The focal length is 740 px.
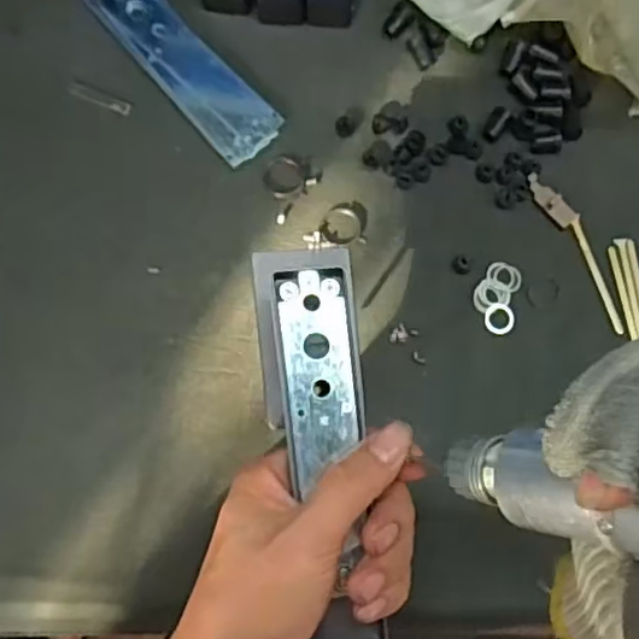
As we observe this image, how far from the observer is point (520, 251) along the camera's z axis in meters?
0.473

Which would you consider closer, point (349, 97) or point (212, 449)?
point (212, 449)

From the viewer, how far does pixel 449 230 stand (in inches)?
18.76

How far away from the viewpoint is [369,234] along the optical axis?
476 millimetres

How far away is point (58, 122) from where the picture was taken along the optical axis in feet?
1.625

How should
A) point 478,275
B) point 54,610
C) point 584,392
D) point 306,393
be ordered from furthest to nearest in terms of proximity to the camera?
point 478,275 → point 54,610 → point 306,393 → point 584,392

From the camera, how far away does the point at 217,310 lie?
18.29 inches

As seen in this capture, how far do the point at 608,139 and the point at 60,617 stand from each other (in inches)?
17.69

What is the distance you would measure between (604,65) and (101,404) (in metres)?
0.375

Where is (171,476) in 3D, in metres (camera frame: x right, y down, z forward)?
(-0.084, 0.093, 0.437)

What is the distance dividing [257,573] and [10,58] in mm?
367

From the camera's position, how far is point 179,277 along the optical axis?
1.547 ft

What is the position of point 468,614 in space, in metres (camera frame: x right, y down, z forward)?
(0.083, 0.165, 0.388)

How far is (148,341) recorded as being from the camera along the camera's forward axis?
46.0cm

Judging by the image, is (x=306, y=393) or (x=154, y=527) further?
(x=154, y=527)

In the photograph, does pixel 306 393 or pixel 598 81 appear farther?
pixel 598 81

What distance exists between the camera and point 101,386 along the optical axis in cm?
45.2

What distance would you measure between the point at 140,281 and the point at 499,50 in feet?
0.890

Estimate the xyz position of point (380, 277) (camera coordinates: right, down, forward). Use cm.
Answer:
(3.9, -2.4, 46.7)

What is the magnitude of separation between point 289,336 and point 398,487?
79 mm

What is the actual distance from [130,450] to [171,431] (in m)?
0.025

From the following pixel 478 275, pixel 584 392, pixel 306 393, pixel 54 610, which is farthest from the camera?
pixel 478 275

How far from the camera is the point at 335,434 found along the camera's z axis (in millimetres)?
321
